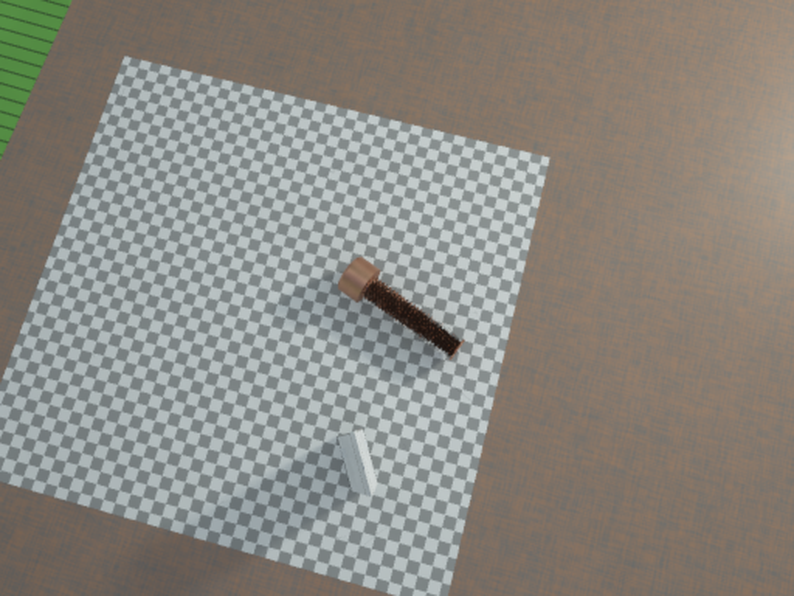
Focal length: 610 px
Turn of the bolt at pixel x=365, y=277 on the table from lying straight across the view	36°
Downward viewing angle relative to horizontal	79°
